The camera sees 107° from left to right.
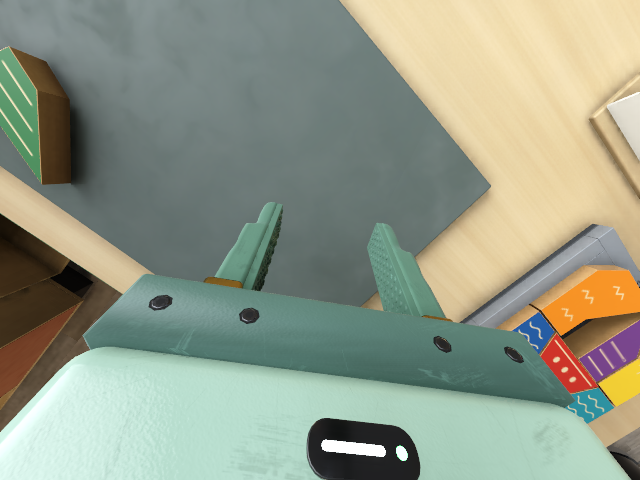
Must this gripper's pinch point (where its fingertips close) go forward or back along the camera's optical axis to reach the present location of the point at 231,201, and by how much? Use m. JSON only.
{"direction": "forward", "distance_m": 0.062}

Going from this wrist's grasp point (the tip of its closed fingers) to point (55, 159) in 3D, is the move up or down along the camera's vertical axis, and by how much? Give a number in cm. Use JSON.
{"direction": "up", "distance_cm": 5.5}

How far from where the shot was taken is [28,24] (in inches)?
6.82

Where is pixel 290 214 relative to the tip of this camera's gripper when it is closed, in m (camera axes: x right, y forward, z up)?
(-0.032, 0.067, 0.015)

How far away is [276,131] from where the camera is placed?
19.9 cm

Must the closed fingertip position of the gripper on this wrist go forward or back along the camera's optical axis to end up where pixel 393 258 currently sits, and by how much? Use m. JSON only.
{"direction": "back", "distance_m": 0.034}

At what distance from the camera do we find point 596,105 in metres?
0.209

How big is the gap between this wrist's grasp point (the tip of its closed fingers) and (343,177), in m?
0.077

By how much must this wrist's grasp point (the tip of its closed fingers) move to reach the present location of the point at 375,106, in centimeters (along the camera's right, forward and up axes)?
(4.1, 4.4, 10.2)

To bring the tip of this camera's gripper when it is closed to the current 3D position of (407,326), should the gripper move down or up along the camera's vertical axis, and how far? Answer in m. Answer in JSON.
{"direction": "down", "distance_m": 0.032}

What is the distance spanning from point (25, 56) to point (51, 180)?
0.084 metres

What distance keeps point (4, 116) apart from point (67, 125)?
0.031 metres

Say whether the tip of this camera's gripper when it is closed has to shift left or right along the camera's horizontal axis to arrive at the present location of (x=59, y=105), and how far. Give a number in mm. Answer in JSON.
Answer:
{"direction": "left", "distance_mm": 203}

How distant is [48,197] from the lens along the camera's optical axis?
0.682ft

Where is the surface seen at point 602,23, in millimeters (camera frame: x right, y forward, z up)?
(228, 192, 175)

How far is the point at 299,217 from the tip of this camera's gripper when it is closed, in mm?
73

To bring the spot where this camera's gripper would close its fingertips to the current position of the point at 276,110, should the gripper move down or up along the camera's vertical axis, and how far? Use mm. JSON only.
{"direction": "up", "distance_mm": 98}

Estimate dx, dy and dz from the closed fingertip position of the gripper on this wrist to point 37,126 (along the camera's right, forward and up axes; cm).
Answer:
(-20.8, 1.9, 7.3)

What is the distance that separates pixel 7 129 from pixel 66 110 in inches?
1.47

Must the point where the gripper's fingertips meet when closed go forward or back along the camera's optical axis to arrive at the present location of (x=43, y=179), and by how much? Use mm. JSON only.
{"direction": "forward", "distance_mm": 30}
